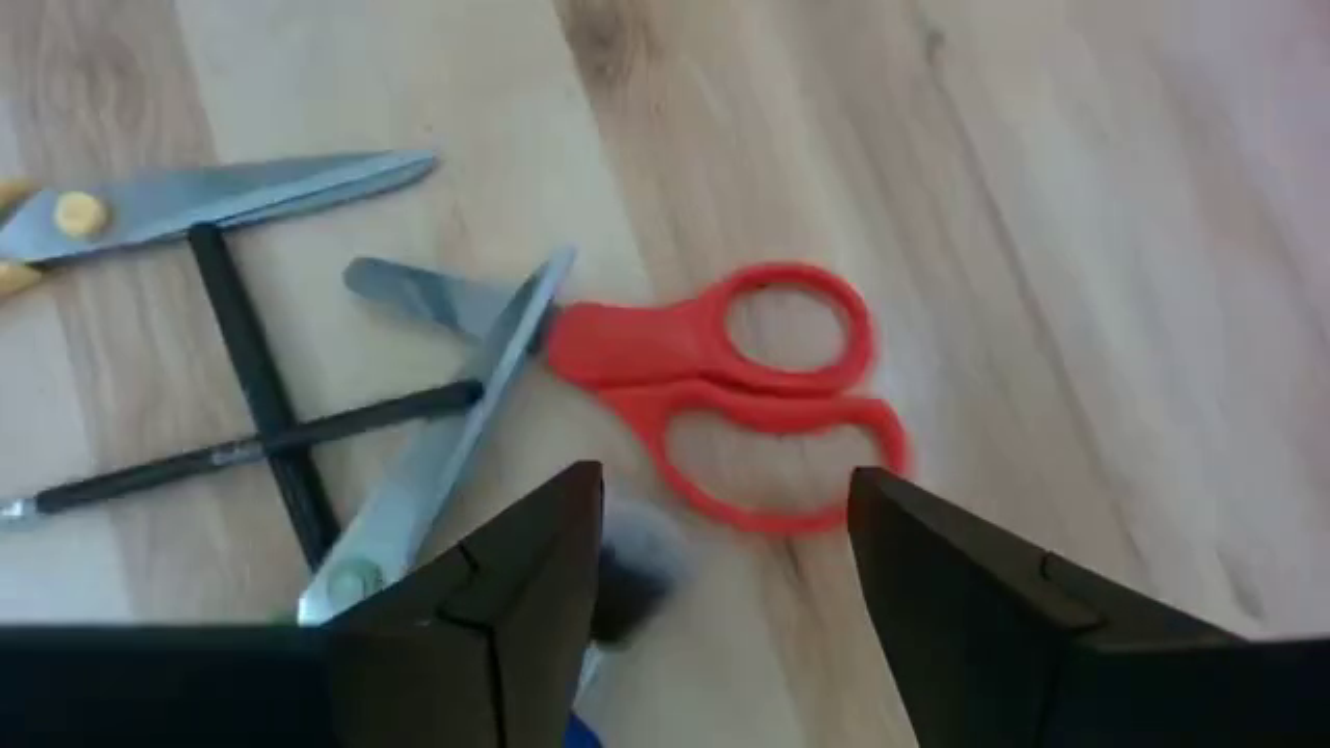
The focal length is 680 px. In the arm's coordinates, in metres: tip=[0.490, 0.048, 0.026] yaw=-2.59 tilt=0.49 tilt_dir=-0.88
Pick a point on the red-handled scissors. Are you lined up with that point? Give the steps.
Red-handled scissors: pixel (728, 385)
Where the gripper would land: (726, 485)
Offset right in the image ≈ 0.000 m
Offset up in the image ≈ 0.020 m
Image right, in the arm's axes = (cos(yaw), sin(yaw)) = (cos(-2.59), sin(-2.59)) = (-0.852, -0.524)
Image up, in the arm's axes = (-sin(yaw), cos(yaw)) = (0.524, -0.852)
Move = offset right * image right + offset up * image up = 0.000 * (-0.852, -0.524) + 0.020 * (0.524, -0.852) = (0.010, -0.017) m
Target = tip + move = (0.490, 0.048) + (0.010, -0.017) = (0.500, 0.031) m
Length of the move = sqrt(0.010^2 + (-0.017)^2) = 0.01972 m
Lined up (within 0.02 m)? 0.01972 < 0.02, so yes
